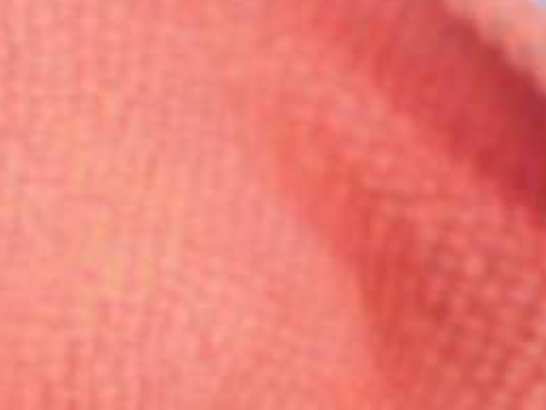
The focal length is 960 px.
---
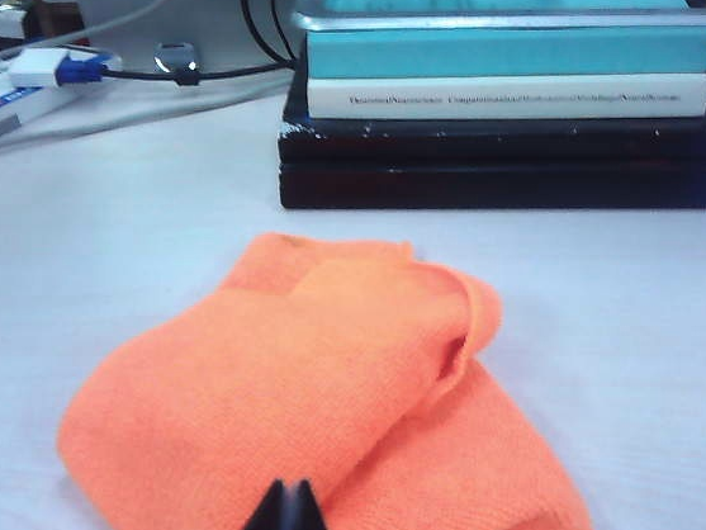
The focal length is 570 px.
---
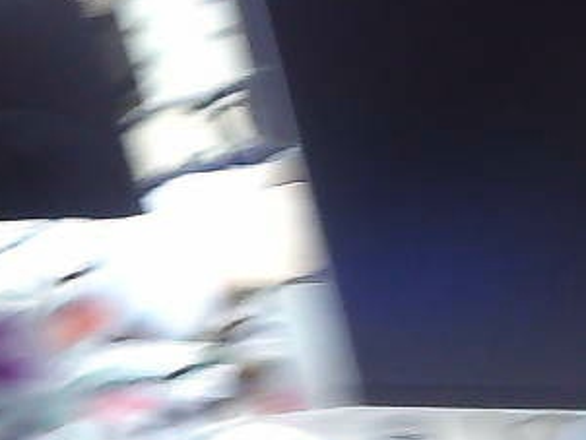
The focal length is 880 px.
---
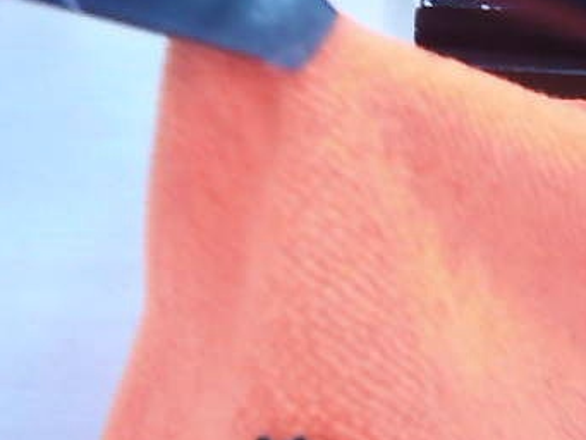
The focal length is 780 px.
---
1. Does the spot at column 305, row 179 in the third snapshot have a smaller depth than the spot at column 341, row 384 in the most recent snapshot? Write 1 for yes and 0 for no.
0
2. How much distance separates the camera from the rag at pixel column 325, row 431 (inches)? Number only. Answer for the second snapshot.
7.5
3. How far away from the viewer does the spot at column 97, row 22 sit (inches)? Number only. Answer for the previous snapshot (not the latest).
28.9
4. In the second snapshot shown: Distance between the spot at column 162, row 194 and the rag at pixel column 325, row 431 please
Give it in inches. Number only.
10.4
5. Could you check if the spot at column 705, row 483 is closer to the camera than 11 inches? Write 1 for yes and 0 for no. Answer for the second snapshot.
1
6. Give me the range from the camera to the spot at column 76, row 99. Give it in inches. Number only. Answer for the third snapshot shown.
30.0
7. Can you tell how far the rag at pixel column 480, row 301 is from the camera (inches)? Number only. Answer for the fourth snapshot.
5.3
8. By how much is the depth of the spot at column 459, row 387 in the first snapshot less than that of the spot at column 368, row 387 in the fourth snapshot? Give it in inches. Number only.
1.1
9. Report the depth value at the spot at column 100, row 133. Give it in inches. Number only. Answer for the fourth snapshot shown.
12.3
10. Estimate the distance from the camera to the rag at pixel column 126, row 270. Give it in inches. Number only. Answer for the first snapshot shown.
3.3
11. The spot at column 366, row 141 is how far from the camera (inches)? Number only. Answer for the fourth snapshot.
4.6
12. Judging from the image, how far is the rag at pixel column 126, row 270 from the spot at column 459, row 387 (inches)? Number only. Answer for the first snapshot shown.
1.2
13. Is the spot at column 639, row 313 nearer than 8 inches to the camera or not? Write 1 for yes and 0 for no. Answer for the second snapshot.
0
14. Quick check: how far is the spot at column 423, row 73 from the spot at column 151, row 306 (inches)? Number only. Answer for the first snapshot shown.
1.3
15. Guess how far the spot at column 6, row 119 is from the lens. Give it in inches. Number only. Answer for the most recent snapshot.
12.7
